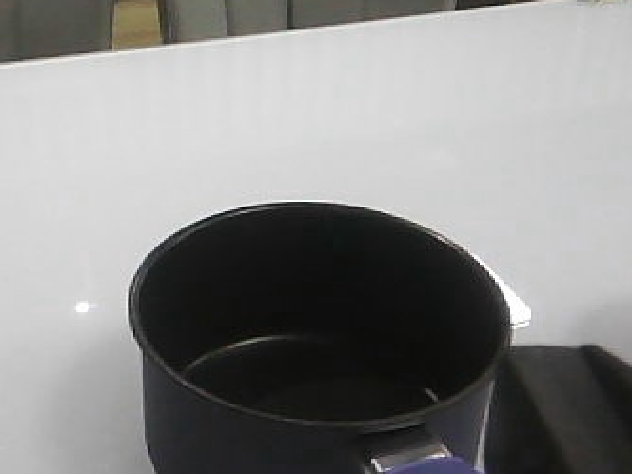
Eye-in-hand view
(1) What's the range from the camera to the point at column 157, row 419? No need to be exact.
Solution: 402 mm
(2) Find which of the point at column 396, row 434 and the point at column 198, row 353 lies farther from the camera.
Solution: the point at column 198, row 353
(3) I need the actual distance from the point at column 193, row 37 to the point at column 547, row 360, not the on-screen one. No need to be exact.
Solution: 1182 mm
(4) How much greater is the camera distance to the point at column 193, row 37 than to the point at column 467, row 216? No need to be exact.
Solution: 580 mm
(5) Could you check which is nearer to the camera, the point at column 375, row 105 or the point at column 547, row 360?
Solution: the point at column 547, row 360
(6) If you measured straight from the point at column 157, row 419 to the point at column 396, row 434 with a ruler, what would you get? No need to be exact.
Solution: 108 mm
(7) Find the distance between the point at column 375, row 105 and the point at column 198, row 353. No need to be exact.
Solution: 378 mm
